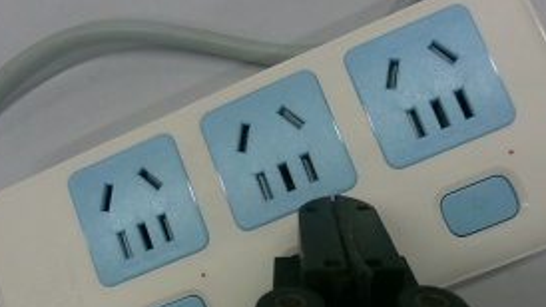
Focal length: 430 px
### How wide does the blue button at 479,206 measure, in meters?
Around 0.011 m across.

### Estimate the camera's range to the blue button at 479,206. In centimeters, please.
I'd estimate 10.7 cm.

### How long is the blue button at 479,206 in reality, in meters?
It measures roughly 0.018 m.

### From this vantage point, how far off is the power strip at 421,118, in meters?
0.110 m.

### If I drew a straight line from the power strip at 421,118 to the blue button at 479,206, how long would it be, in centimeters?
Somewhere around 2.6 cm.

